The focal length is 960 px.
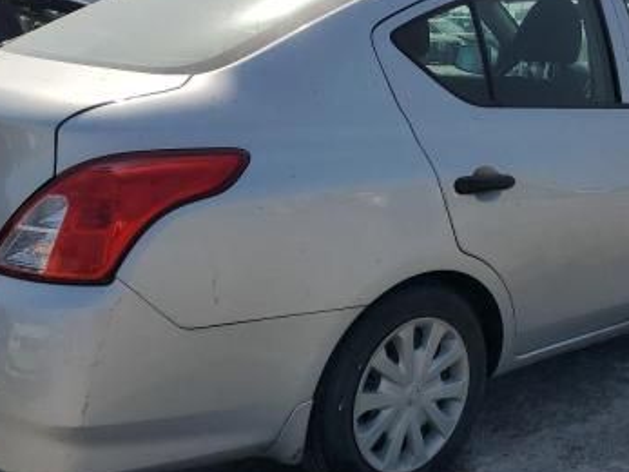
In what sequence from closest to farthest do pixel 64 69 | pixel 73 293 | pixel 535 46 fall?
pixel 73 293 < pixel 64 69 < pixel 535 46

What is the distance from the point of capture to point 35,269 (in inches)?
87.3

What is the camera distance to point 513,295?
9.85ft

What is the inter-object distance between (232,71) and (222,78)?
0.15 ft

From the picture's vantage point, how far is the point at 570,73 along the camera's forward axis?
3.23 meters

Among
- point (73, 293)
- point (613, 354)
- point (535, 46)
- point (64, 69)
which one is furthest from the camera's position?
point (613, 354)

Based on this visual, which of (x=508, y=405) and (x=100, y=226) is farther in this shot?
(x=508, y=405)

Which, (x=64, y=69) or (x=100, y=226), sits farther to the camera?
(x=64, y=69)

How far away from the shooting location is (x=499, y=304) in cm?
298

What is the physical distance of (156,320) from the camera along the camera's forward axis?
88.5 inches

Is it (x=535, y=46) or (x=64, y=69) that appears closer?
(x=64, y=69)

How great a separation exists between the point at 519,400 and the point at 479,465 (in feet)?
1.91

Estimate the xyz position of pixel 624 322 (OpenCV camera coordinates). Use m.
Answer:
(1.15, 0.32, 3.52)

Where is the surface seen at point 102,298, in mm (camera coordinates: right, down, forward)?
(-469, 139, 2179)

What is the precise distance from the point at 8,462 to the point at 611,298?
2080mm

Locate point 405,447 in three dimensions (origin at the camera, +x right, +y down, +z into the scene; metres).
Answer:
(0.27, 0.64, 2.89)

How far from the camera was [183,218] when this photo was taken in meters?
2.23

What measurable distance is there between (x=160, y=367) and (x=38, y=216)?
17.4 inches

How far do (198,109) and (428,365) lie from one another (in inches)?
41.8

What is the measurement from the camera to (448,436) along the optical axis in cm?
299

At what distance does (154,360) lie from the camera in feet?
7.46

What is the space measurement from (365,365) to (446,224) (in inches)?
18.1

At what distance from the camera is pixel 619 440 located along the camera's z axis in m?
3.36
